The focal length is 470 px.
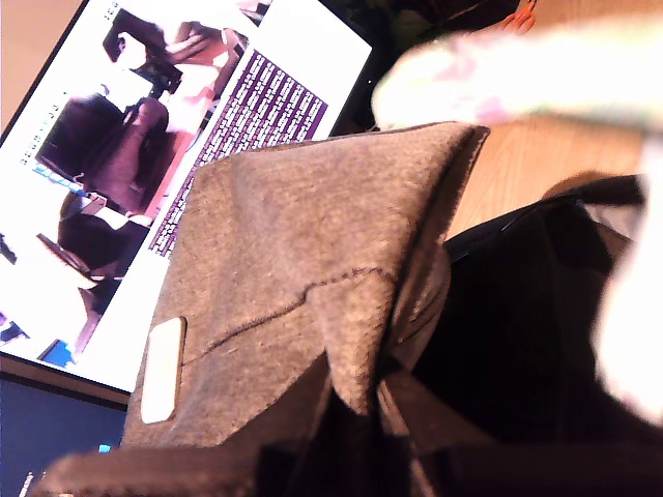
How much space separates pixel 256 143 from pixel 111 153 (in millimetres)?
163

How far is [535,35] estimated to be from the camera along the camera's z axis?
0.594 m

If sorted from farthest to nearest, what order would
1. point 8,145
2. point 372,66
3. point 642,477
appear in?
1. point 372,66
2. point 8,145
3. point 642,477

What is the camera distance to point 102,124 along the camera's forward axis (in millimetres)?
500

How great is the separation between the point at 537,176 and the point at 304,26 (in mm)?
338

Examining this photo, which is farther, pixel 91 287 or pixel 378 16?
pixel 378 16

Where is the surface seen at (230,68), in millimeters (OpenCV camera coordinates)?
(-127, -218, 555)

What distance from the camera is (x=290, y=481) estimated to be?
7.1 cm

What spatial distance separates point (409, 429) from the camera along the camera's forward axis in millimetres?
83

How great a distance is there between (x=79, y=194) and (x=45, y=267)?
0.276ft

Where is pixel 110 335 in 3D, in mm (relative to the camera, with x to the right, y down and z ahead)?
(-255, 91, 526)

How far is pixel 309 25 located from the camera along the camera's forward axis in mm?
592

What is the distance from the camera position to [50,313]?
1.630 ft

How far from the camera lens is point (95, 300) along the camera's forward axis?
0.515 meters

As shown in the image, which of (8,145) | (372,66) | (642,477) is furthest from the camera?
(372,66)

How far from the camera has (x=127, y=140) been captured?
513 mm

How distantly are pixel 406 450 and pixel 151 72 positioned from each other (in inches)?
21.22

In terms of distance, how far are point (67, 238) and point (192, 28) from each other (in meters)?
0.269

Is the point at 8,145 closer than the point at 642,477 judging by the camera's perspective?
No

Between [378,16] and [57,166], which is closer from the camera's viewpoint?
[57,166]

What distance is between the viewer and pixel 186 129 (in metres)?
0.540

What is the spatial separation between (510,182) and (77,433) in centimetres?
54.2

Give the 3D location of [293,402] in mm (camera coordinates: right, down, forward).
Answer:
(-9, 30, 95)
